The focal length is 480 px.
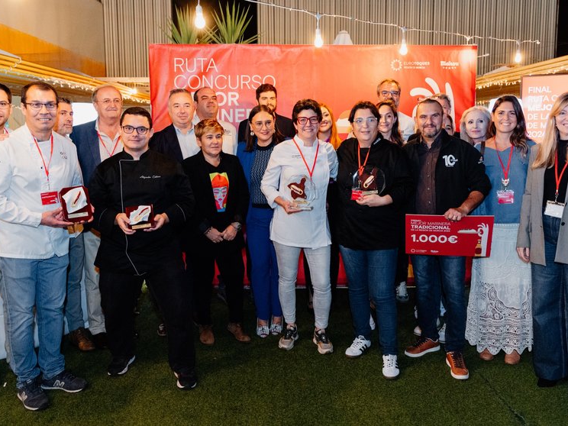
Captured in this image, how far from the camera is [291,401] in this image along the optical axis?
2818 mm

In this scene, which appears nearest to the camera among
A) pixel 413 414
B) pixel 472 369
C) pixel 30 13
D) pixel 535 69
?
pixel 413 414

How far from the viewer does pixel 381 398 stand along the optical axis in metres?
2.83

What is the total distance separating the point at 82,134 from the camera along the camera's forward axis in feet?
11.5

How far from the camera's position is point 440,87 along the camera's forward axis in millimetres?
4783

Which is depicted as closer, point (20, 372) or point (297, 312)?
point (20, 372)

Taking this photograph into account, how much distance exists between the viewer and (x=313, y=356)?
3.41 meters

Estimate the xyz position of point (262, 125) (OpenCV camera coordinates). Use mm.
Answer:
(-156, -630, 3489)

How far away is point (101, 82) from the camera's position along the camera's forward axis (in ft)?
33.0

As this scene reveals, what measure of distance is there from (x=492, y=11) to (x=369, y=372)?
45.1 feet

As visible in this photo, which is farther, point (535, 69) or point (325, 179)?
point (535, 69)

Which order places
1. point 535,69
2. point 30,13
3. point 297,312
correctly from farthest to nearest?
point 30,13
point 535,69
point 297,312

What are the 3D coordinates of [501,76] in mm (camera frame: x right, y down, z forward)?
(3858, -2421, 8595)

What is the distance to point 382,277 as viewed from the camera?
3.04m

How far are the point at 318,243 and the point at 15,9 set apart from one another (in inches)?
393

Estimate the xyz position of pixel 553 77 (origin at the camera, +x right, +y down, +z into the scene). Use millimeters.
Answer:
(3131, -1572, 5612)

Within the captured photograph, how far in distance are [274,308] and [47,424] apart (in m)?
1.72

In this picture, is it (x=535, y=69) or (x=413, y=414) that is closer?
(x=413, y=414)

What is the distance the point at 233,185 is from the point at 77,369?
1.64 metres

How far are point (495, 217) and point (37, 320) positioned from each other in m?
2.90

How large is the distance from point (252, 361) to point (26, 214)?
1.73 meters

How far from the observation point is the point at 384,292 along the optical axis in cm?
306

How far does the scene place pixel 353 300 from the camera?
3251 mm
